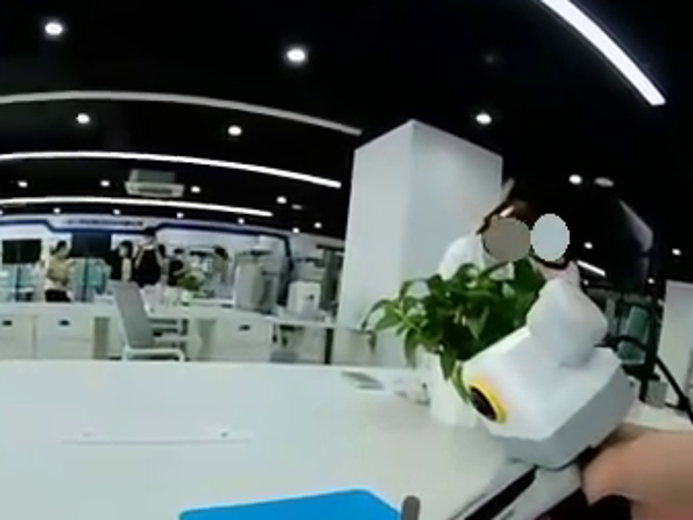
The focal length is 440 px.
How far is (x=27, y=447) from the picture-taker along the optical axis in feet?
1.323

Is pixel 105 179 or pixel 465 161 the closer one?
pixel 465 161

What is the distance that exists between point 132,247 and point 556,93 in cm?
469.0

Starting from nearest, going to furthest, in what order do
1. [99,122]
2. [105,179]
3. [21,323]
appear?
1. [21,323]
2. [99,122]
3. [105,179]

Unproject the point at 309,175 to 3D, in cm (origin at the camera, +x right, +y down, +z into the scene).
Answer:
(-42.8, -105.3, 528.2)

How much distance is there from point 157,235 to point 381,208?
2856 mm

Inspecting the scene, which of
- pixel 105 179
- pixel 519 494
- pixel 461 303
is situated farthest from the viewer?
pixel 105 179

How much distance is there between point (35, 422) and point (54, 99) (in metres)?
3.788

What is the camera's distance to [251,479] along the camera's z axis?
433mm

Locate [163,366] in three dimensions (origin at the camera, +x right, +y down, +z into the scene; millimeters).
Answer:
(-456, 251, 988)

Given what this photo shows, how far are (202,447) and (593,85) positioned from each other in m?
3.204

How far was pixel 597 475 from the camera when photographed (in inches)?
6.08

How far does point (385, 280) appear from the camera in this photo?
3.414m

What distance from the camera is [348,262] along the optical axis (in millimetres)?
3977

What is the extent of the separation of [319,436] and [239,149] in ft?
15.371

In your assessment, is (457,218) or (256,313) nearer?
(256,313)

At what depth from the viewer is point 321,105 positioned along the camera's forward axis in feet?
12.201

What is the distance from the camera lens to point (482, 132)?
12.044ft

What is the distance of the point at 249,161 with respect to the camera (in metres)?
5.053

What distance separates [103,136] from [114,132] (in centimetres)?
16.7

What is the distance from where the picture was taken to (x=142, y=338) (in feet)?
6.431

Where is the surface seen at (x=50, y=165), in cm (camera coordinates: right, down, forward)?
(-360.7, -149.6, 453.3)

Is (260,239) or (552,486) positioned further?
(260,239)
